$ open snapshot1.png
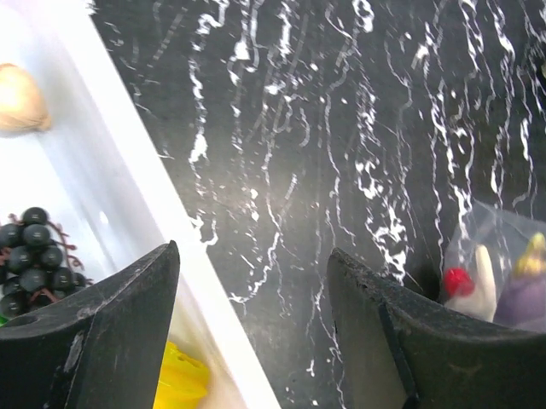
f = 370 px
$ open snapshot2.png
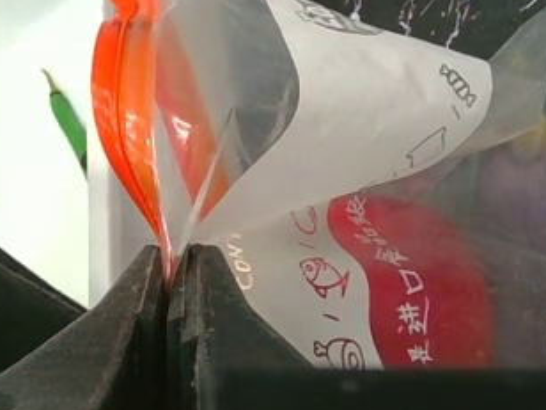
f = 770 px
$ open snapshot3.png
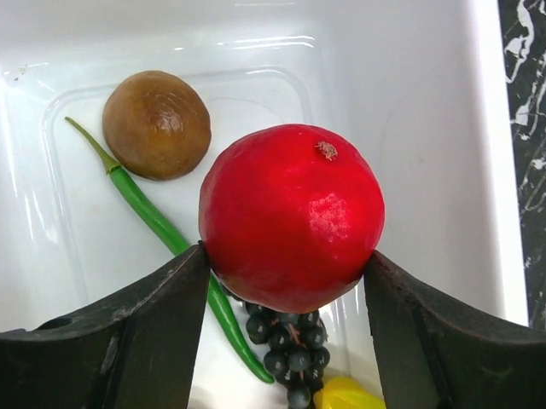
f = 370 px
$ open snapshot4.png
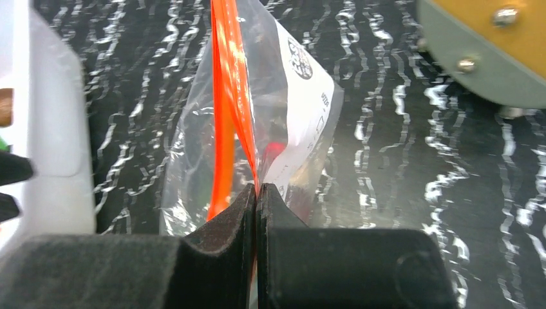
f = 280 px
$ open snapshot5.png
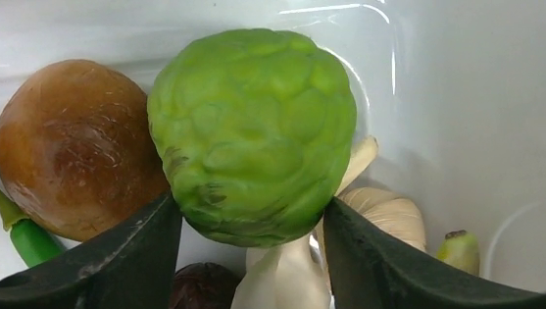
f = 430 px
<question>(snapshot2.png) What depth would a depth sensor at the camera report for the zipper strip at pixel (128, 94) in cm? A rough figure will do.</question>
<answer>13</answer>
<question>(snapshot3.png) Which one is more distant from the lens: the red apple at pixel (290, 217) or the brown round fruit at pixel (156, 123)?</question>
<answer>brown round fruit</answer>
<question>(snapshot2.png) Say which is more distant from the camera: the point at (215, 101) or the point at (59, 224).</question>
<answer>point at (59, 224)</answer>
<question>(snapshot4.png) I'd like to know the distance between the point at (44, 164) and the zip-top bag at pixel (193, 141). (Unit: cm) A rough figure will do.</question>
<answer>19</answer>
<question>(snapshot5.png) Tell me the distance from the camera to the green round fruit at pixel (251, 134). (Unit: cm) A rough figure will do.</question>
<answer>11</answer>
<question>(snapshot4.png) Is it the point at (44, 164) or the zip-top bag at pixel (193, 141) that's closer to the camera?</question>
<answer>point at (44, 164)</answer>
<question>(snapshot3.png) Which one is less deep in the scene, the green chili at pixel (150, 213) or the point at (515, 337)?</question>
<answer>point at (515, 337)</answer>
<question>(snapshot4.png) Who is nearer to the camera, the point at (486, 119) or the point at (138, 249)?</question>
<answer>point at (138, 249)</answer>
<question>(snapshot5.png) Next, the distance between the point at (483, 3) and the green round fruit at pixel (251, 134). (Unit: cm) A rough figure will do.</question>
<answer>11</answer>
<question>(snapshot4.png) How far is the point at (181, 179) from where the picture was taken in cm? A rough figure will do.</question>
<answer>42</answer>
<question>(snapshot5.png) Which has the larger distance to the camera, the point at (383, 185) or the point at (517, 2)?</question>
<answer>point at (383, 185)</answer>
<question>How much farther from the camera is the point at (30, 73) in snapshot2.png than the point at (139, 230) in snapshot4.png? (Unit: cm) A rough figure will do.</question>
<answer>27</answer>
